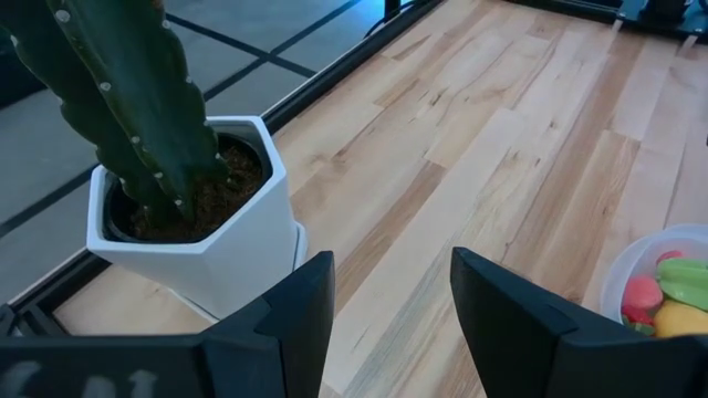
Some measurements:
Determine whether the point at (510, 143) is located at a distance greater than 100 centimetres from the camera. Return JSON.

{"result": false}

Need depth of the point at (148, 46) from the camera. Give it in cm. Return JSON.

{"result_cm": 17.1}

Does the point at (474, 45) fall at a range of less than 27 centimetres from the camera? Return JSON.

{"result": false}

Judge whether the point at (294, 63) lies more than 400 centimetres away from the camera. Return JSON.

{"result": false}

